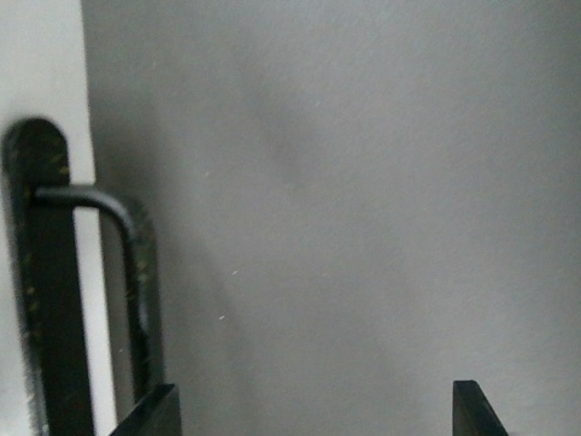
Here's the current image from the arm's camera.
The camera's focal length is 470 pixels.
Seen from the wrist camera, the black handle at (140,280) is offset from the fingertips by 5.9 centimeters to the left.
